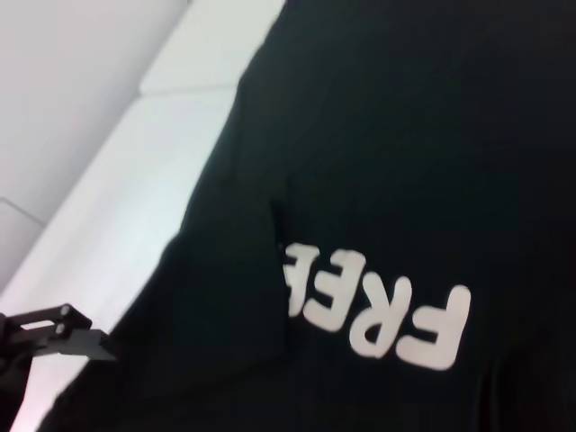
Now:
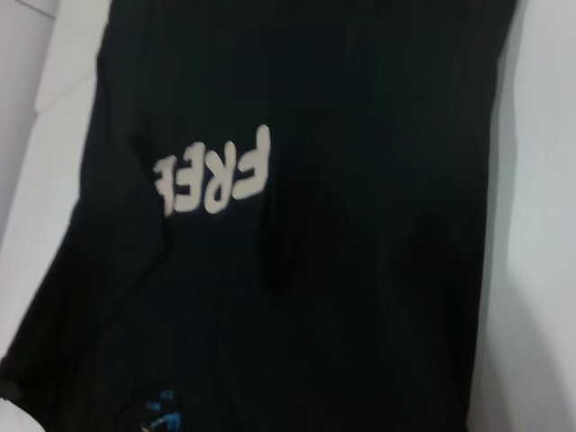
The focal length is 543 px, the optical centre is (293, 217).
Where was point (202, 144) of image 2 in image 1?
[362, 257]
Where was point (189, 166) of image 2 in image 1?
[337, 273]
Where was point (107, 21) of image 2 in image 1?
[262, 42]
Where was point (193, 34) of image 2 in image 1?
[380, 121]
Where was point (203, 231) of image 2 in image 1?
[339, 368]
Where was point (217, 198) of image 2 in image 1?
[370, 338]
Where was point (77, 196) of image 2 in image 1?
[170, 219]
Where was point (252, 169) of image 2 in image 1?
[434, 334]
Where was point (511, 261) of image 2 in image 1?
out of view
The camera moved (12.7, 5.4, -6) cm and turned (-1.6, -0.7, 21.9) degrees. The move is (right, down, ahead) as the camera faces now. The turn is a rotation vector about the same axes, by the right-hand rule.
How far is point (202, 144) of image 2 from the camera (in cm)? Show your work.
In image 1: (362, 257)
Lens distortion: small
Corrected for the turn = (362, 257) rotated by (1.6, 0.7, -21.9) degrees = (376, 212)
Parallax in x = 376 − 202 = 174 px
Pixels from centre = 376 − 293 = 83 px
Depth = (focal length × move right − pixels from centre × move ahead) / parallax = (543 × 12.7 − 83 × (-6)) / 174 = (6896.1 − (-498)) / 174 = 7394.1 / 174 = 42.5 cm
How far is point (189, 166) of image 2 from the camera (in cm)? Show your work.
In image 1: (337, 273)
Lens distortion: small
Corrected for the turn = (337, 273) rotated by (1.6, 0.7, -21.9) degrees = (358, 236)
Parallax in x = 358 − 189 = 169 px
Pixels from centre = 358 − 293 = 65 px
Depth = (focal length × move right − pixels from centre × move ahead) / parallax = (543 × 12.7 − 65 × (-6)) / 169 = (6896.1 − (-390)) / 169 = 7286.1 / 169 = 43.1 cm
